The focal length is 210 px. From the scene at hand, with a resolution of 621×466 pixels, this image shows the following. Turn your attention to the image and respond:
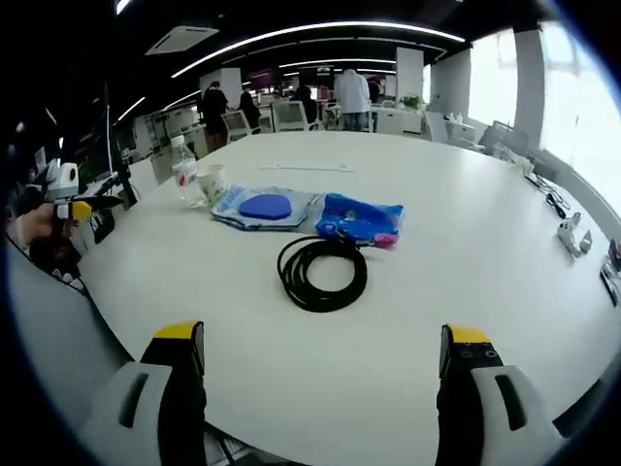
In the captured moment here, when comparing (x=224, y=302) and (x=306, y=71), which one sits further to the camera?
(x=306, y=71)

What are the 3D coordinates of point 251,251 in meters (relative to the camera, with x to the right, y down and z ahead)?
(-0.102, 0.024, 0.298)

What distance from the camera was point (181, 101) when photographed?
3.82m

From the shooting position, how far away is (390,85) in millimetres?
4123

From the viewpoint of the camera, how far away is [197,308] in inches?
8.59

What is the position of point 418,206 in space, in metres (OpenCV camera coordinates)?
(0.201, -0.060, 0.378)

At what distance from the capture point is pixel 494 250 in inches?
10.33

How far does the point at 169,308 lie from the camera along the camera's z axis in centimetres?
21.4

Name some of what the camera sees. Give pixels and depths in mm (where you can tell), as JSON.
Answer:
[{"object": "clear bag", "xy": [264, 206]}, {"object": "blue pouch", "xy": [359, 218], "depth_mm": 331}, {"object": "black cable", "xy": [322, 273]}]

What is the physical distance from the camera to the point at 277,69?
2.57m

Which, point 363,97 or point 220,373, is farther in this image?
point 363,97

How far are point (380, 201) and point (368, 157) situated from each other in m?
0.29

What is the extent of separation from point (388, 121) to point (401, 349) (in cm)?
310.5

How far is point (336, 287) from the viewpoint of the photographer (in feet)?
0.79

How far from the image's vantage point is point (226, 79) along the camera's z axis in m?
3.92

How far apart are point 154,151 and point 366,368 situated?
21.148 ft

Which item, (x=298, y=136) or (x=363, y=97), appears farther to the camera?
(x=363, y=97)

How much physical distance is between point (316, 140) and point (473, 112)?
400.0cm
